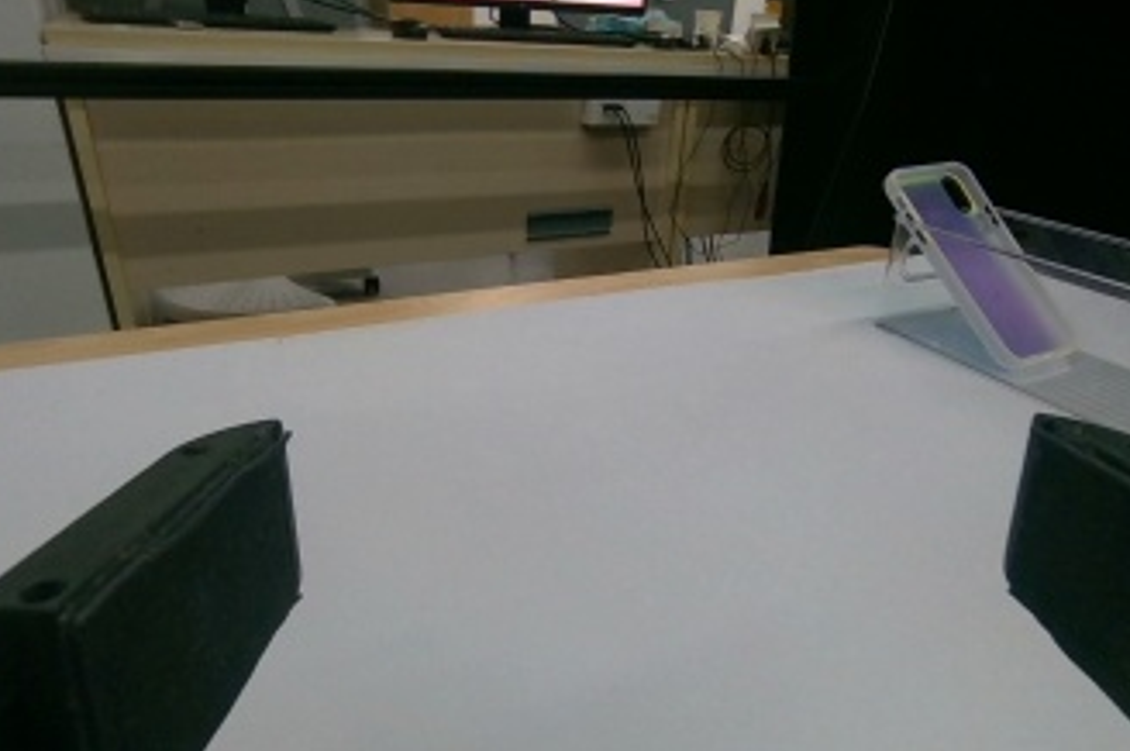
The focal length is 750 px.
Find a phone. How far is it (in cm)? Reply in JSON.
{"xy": [949, 218], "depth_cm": 47.3}
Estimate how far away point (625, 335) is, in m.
0.46
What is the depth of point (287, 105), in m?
1.29
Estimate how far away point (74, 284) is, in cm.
123.9
